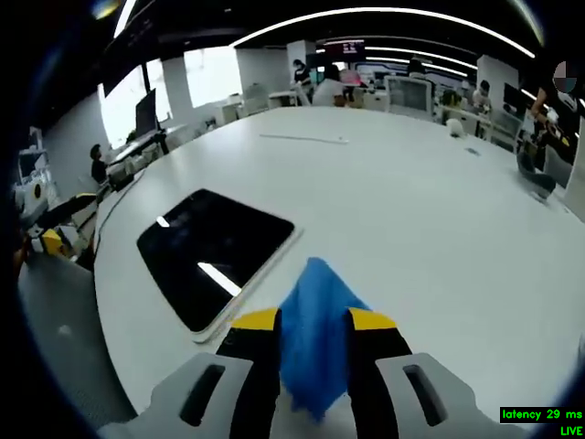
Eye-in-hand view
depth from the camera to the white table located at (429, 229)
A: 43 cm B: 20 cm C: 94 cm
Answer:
B: 20 cm
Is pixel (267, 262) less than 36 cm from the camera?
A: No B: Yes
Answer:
B: Yes
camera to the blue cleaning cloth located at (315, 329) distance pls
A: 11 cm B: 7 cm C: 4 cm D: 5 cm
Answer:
A: 11 cm
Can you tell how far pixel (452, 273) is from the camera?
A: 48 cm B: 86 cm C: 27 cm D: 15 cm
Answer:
D: 15 cm
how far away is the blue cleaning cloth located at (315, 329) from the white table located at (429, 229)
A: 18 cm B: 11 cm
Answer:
A: 18 cm
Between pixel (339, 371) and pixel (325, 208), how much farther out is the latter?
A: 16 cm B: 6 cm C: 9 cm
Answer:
A: 16 cm
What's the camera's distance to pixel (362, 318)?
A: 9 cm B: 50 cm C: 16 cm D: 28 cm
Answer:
A: 9 cm
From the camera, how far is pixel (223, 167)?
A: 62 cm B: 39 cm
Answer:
B: 39 cm
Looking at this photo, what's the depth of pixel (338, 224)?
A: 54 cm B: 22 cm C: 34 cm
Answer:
B: 22 cm
